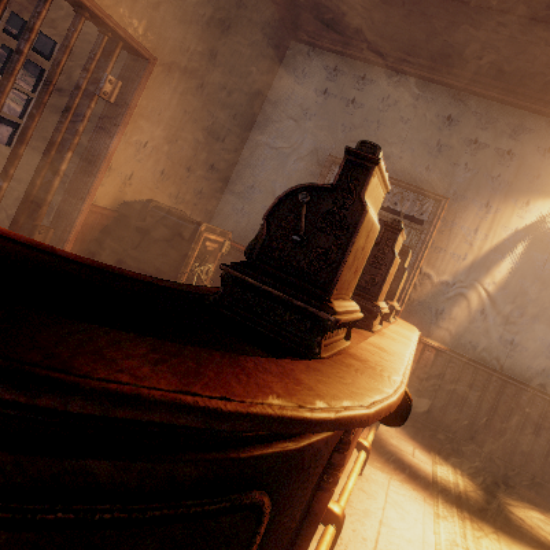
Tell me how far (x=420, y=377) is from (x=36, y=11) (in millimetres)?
4713

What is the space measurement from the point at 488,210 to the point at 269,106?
3.11 metres

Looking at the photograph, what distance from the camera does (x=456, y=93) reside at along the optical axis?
4936 millimetres

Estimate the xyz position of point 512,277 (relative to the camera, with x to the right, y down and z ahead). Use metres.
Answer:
(2.66, 0.03, 4.63)

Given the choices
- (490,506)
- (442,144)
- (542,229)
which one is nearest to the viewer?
(490,506)

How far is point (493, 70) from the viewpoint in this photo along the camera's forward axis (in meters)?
4.54

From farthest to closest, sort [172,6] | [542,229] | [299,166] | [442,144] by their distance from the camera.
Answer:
[299,166] > [442,144] > [542,229] > [172,6]

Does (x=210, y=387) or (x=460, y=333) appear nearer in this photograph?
(x=210, y=387)

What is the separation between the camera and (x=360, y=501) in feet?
8.76

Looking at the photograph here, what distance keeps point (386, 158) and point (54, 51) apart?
409 centimetres

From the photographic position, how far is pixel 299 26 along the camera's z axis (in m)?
5.51

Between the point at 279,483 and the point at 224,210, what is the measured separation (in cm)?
510

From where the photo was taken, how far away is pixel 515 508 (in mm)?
3429

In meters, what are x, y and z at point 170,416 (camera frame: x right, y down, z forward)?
(-0.13, 0.18, 0.61)

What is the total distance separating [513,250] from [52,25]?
570 centimetres

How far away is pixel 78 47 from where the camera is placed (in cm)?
536

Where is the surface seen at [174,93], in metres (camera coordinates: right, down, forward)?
(-0.95, -1.78, 4.30)

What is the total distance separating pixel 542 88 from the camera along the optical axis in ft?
14.5

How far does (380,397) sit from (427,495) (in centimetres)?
255

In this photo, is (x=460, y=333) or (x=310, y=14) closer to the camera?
(x=460, y=333)

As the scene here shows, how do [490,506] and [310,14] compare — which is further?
[310,14]

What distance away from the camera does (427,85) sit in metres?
5.06

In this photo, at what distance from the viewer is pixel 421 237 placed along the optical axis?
494cm
